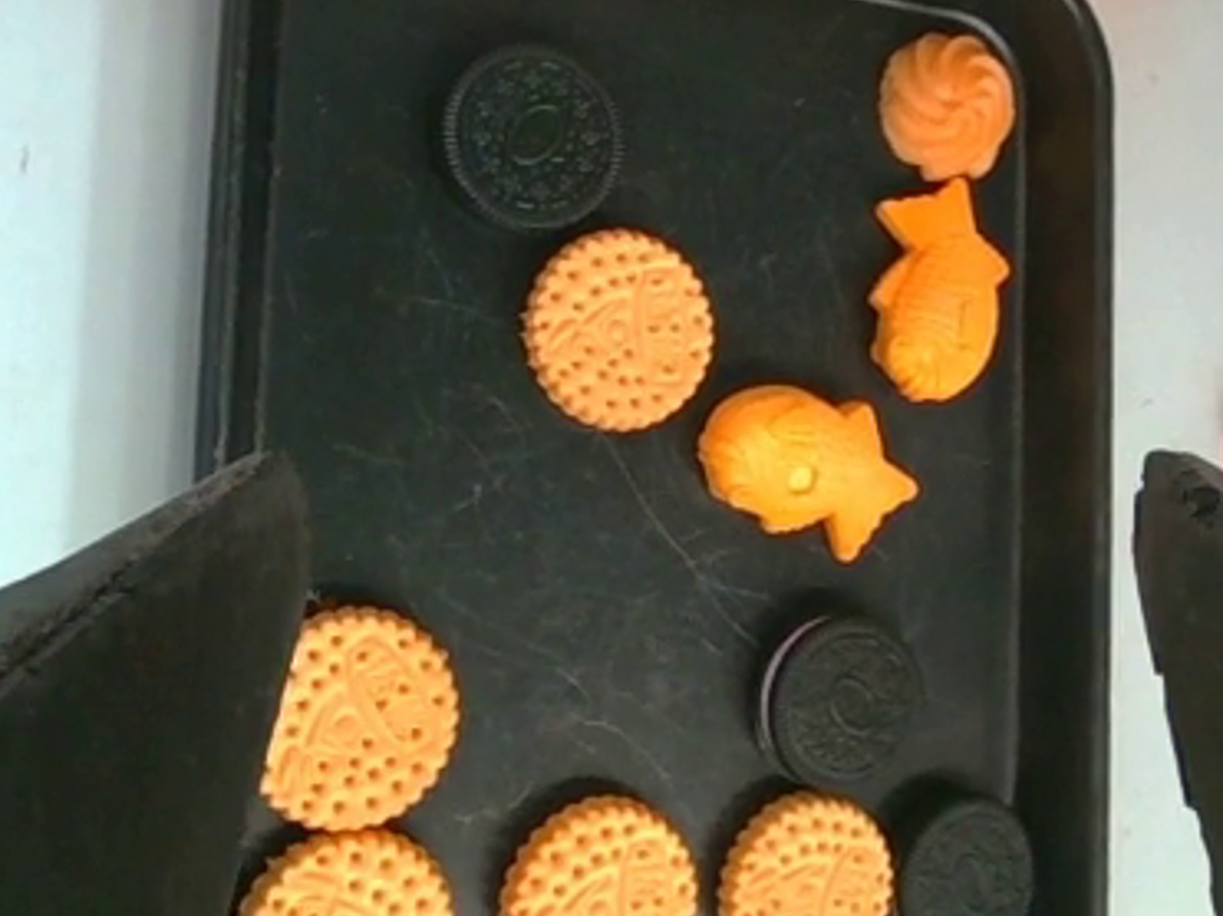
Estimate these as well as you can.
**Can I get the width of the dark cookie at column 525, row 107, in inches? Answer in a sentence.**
From the image, the width of the dark cookie at column 525, row 107 is estimated at 1.7 in.

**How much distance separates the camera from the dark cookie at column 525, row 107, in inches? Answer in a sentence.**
The camera sees the dark cookie at column 525, row 107 at a depth of 13.2 in.

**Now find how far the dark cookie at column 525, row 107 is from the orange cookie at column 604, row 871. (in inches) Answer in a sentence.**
The segment joining the orange cookie at column 604, row 871 and the dark cookie at column 525, row 107 has a length of 7.2 in.

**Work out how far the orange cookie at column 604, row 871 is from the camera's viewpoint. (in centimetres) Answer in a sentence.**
In camera coordinates, the orange cookie at column 604, row 871 has a depth of 33.4 cm.

